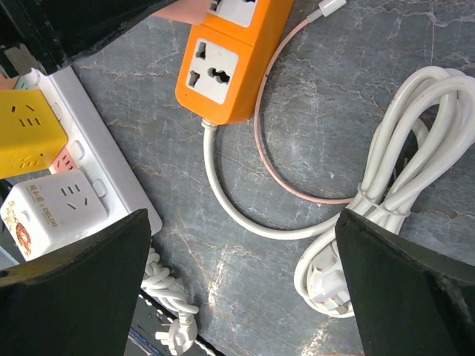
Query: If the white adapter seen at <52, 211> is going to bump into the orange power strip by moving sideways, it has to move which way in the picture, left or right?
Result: Right.
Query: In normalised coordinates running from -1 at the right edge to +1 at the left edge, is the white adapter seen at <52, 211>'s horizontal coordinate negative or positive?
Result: Positive.
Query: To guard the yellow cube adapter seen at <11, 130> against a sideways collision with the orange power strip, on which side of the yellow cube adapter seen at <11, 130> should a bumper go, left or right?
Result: Right.
